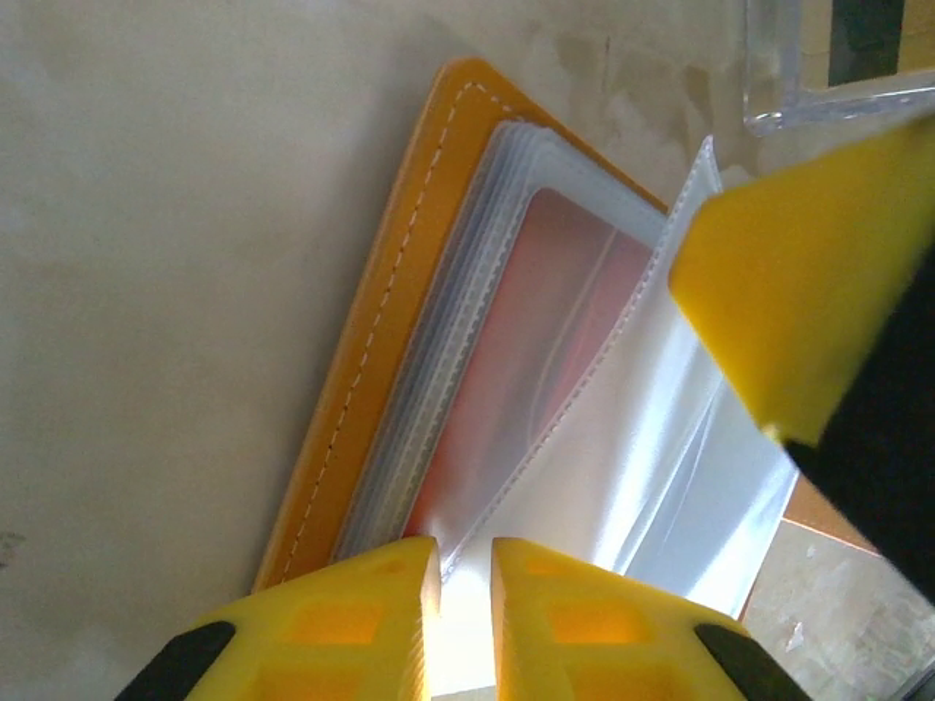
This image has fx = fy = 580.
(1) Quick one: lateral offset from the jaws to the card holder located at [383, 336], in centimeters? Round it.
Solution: 1 centimeter left
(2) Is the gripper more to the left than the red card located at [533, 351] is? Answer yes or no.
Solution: Yes
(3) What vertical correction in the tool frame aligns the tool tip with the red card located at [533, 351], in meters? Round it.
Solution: 0.03 meters up
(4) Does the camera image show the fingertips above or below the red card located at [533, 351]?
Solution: Below
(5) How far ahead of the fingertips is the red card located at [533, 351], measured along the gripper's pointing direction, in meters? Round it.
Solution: 0.02 meters
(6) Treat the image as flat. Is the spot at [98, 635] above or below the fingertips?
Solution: Below
